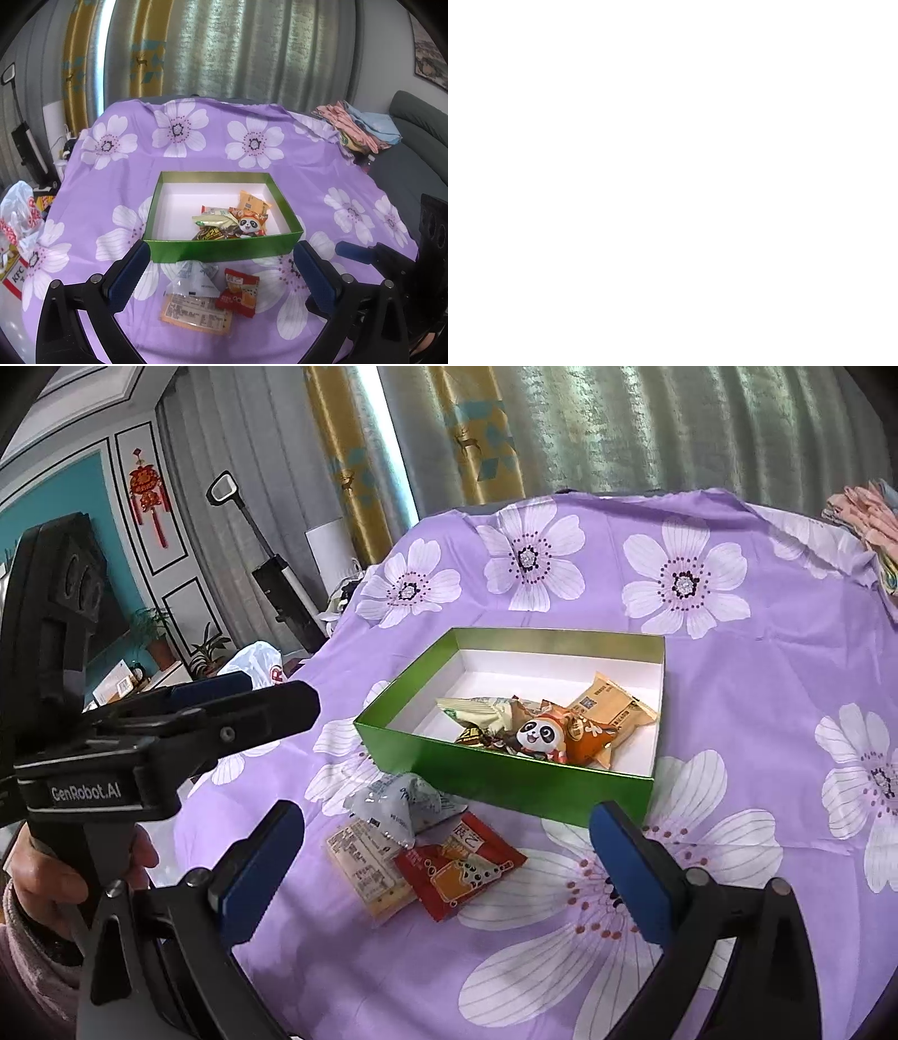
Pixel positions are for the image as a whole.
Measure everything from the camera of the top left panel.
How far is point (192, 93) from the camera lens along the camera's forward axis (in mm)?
916

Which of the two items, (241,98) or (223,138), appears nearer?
(223,138)

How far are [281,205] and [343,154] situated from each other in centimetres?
59.8

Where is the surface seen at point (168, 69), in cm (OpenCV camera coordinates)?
(-32.2, -72.1, 79.9)

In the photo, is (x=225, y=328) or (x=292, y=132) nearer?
(x=225, y=328)

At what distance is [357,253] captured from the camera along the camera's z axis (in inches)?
5.68

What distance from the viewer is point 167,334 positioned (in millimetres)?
171

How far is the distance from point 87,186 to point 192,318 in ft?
1.47

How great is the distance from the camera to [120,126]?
21.38 inches

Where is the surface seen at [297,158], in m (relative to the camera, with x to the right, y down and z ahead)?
(0.299, -0.129, 0.628)

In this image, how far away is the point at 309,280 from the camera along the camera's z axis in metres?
0.08

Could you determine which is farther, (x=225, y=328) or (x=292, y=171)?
(x=292, y=171)

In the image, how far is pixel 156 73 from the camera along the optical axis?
0.79 m

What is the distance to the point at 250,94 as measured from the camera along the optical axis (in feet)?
3.23

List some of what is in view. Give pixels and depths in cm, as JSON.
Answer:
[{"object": "snacks", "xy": [232, 221], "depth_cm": 28.8}, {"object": "green box", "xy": [224, 249], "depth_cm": 26.6}, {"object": "red packet", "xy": [238, 291], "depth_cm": 23.0}]

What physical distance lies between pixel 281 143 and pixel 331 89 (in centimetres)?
93.5

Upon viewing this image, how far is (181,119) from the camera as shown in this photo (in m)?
0.58

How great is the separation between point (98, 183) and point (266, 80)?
107.5 centimetres
